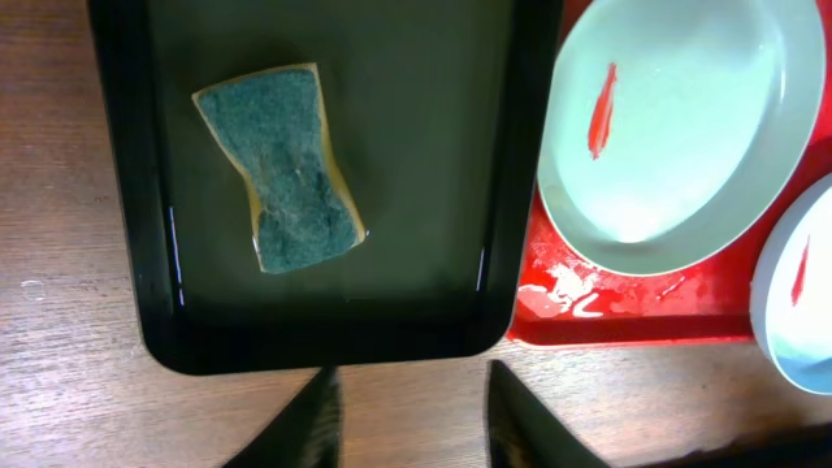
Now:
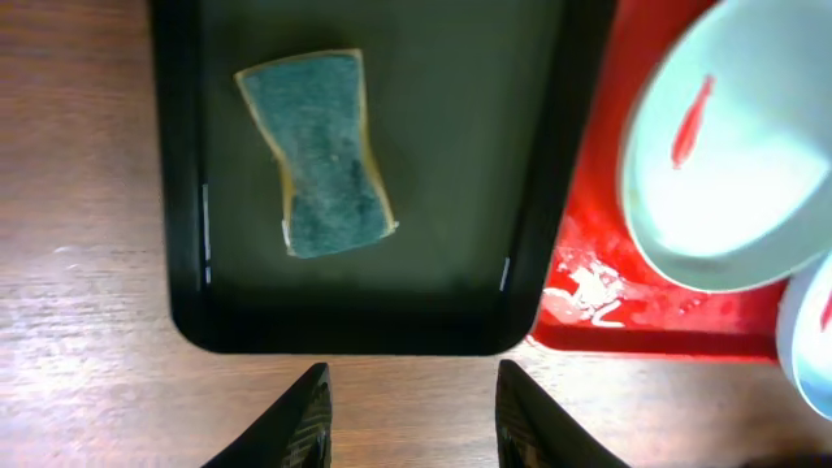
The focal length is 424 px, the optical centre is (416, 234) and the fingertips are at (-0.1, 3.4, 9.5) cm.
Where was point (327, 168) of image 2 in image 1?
[291, 182]
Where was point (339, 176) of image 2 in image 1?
[304, 189]
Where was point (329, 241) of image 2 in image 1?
[300, 255]
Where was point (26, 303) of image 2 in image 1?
out of view
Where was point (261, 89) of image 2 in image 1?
[218, 108]
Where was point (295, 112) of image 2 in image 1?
[254, 129]
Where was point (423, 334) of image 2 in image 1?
[404, 339]
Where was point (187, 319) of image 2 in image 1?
[160, 343]
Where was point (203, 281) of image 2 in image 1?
[176, 304]
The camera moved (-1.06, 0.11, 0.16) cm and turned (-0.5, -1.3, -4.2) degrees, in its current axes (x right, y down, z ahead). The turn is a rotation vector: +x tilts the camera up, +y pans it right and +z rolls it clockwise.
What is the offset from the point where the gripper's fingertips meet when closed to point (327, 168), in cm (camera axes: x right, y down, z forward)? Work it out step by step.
Match in image 1: (291, 182)
Lens distortion: small
Corrected for the turn = (291, 182) rotated by (0.5, 1.3, 4.2) degrees = (305, 170)
Disparity in x = 305 - 327 = -22 px
Pixels from centre = 305 - 416 = -111 px
Depth = (focal length · move right - pixels from centre · move ahead) / disparity = (424 · (-1.06) - (-111) · 0.16) / (-22) = (-449.44 - (-17.76)) / (-22) = -431.68 / (-22) = 19.6 cm
Right of the camera = (x - centre x) · depth / focal length = (327 - 416) · 19.6 / 424 = -4.1 cm
Down from the camera = (y - centre y) · depth / focal length = (168 - 234) · 19.6 / 424 = -3.1 cm
From the fingertips = (right, down, depth) - fingertips = (-4.1, -3.1, 19.6) - (-0.1, 3.4, 9.5) = (-4.0, -6.5, 10.1) cm
Between the fingers? no
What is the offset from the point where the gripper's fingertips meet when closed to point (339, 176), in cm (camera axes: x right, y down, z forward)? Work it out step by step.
Match in image 1: (304, 189)
Lens distortion: small
Corrected for the turn = (304, 189) rotated by (0.5, 1.3, 4.2) degrees = (318, 178)
Disparity in x = 318 - 339 = -21 px
Pixels from centre = 318 - 416 = -98 px
Depth = (focal length · move right - pixels from centre · move ahead) / disparity = (424 · (-1.06) - (-98) · 0.16) / (-21) = (-449.44 - (-15.68)) / (-21) = -433.76 / (-21) = 20.7 cm
Right of the camera = (x - centre x) · depth / focal length = (339 - 416) · 20.7 / 424 = -3.8 cm
Down from the camera = (y - centre y) · depth / focal length = (176 - 234) · 20.7 / 424 = -2.8 cm
From the fingertips = (right, down, depth) - fingertips = (-3.8, -2.8, 20.7) - (-0.1, 3.4, 9.5) = (-3.7, -6.2, 11.2) cm
Between the fingers? no
